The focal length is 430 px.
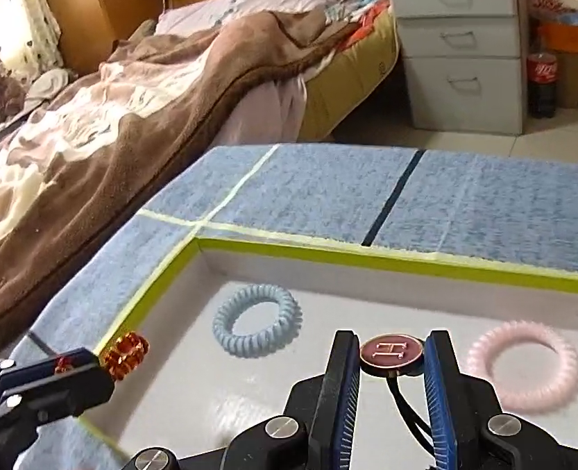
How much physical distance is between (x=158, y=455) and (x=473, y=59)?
1.319 meters

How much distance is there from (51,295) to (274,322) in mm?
455

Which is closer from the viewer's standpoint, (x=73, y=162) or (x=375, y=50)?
(x=73, y=162)

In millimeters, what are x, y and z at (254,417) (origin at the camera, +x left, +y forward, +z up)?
(22, 210, -94)

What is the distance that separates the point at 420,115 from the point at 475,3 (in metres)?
0.445

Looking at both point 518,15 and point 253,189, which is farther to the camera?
point 518,15

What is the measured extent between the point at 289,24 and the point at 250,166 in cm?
98.7

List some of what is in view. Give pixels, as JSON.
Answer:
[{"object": "pink tie", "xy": [527, 364]}, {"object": "bed", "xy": [114, 133]}, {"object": "blue tie", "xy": [257, 322]}, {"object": "black cord", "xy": [391, 353]}]

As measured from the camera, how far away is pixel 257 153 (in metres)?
0.442

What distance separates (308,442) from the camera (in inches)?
2.99

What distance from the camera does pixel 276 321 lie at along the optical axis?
0.804ft

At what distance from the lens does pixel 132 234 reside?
0.398 metres

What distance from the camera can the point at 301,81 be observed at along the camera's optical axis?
961mm

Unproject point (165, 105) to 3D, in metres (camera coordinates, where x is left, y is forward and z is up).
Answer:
(0.305, 0.962, 0.301)

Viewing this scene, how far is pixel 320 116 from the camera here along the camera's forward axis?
102.9 cm

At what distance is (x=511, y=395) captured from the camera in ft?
0.540

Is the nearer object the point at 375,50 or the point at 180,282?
the point at 180,282

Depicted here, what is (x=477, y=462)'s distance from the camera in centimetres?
6.5
